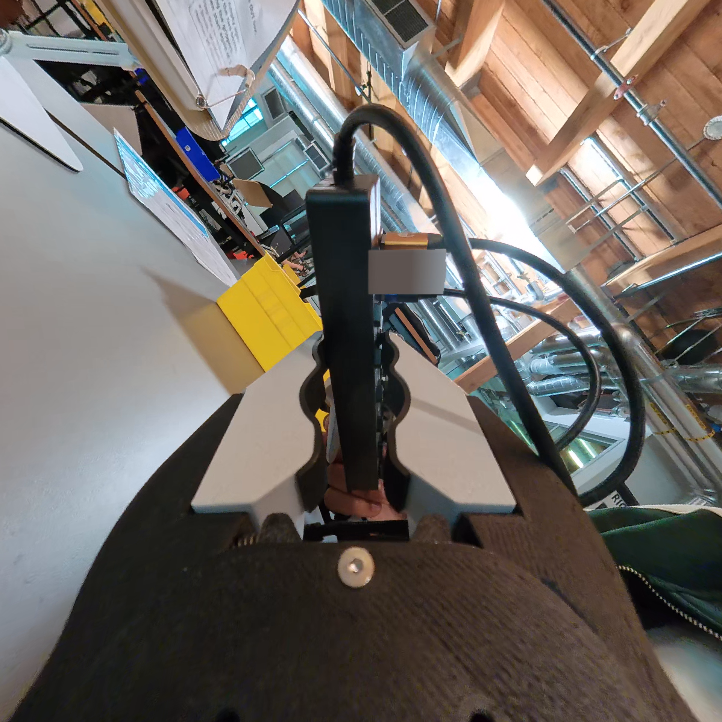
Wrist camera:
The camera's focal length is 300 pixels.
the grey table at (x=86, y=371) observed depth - 0.158 metres
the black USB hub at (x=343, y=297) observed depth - 0.112 metres
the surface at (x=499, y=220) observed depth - 2.755 metres
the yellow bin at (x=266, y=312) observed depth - 0.424 metres
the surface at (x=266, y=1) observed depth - 0.312 metres
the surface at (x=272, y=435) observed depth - 0.079 metres
